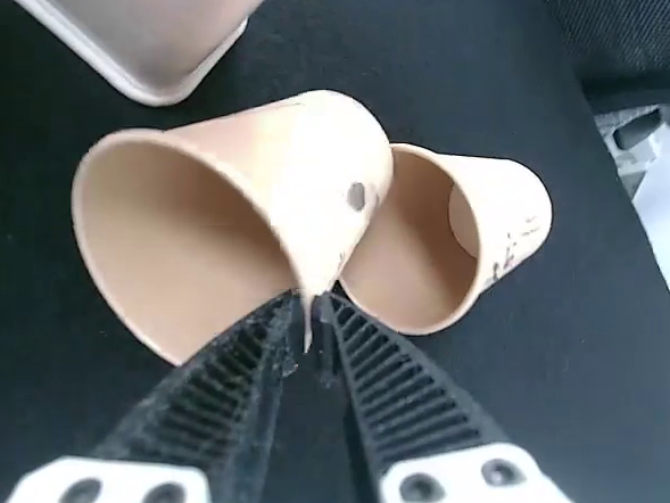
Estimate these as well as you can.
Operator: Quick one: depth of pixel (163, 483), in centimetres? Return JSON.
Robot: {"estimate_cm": 7.6}
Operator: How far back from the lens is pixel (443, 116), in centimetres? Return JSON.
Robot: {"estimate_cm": 29.4}
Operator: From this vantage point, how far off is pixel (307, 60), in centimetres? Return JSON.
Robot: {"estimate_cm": 24.2}
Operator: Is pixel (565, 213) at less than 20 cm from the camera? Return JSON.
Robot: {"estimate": false}
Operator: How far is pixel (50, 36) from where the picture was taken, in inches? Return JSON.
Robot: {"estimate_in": 6.9}
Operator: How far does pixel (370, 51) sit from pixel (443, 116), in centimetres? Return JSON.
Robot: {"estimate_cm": 5.8}
